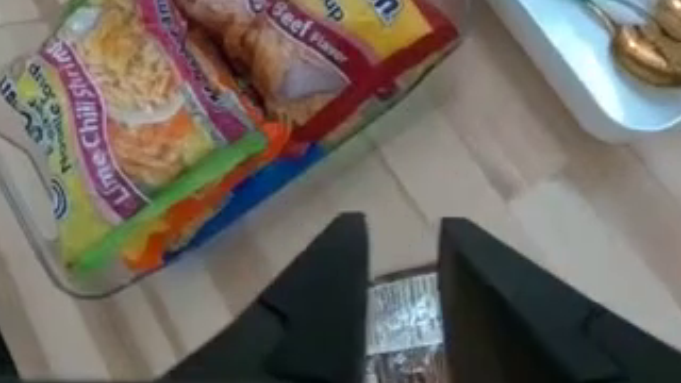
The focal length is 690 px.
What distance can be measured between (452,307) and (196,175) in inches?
10.29

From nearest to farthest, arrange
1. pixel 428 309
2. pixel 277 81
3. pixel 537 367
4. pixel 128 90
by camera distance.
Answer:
pixel 537 367 → pixel 128 90 → pixel 277 81 → pixel 428 309

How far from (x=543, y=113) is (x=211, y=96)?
203 mm

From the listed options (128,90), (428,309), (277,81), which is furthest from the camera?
(428,309)

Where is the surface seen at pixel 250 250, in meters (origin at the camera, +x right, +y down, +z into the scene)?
(-0.057, 0.036, 0.442)

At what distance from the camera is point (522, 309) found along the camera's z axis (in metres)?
0.074

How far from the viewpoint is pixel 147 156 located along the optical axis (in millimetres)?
334

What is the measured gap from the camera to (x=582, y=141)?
0.412m

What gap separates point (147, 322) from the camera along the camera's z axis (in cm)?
44.8

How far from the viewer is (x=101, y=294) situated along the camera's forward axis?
45.4cm

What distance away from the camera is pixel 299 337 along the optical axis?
68 mm

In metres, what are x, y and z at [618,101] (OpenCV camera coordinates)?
(0.165, -0.054, 0.406)

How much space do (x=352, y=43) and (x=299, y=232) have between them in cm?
13.4

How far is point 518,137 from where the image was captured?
419mm

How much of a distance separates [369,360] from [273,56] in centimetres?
18.2

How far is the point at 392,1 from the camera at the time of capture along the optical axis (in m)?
0.355

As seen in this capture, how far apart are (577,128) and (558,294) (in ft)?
1.181

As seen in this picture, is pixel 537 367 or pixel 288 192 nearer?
pixel 537 367

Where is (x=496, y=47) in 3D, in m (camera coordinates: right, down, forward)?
(0.098, -0.090, 0.429)

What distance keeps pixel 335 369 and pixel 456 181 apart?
0.367 metres

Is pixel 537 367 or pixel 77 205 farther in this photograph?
pixel 77 205

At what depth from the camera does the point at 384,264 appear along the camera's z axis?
42.4cm
